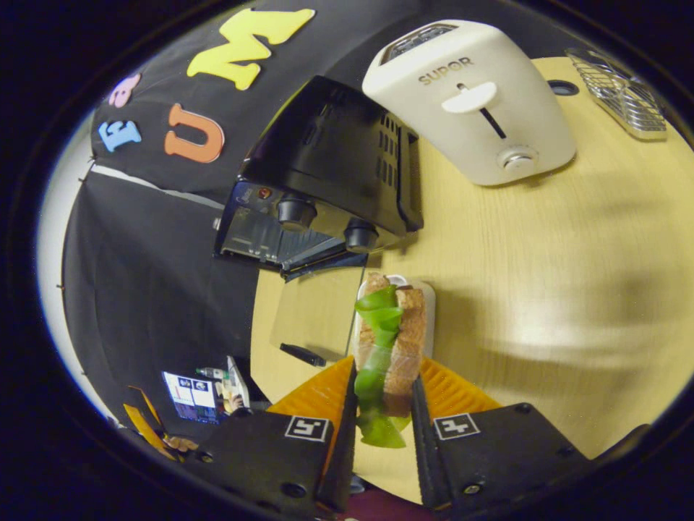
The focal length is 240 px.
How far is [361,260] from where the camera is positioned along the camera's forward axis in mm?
273

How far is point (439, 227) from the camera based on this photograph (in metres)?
0.222

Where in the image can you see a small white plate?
(429,302)

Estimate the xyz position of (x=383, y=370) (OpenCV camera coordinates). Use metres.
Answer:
(0.017, 0.061, 0.102)

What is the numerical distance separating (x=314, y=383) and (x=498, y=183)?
0.216m

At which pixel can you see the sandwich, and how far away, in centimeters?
(389, 339), 11.1 centimeters

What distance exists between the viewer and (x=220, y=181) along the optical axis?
86.8 centimetres

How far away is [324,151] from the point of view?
0.185 metres

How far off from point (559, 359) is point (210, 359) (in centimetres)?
150.8

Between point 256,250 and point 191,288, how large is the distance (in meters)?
0.954

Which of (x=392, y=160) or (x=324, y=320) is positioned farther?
(x=324, y=320)

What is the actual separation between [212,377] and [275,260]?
48.46 inches

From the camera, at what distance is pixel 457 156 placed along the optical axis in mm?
148

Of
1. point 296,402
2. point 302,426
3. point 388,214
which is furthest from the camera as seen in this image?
point 388,214

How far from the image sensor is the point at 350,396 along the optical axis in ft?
0.296

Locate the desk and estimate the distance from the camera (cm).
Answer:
(559, 289), 11.3 cm

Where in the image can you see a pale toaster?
(481, 100)

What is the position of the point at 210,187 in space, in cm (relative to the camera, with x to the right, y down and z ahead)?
(-64.7, -38.6, 90.0)

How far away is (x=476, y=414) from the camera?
0.057 meters

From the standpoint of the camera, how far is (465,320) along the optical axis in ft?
0.562

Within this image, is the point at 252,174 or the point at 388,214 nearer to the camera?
the point at 252,174
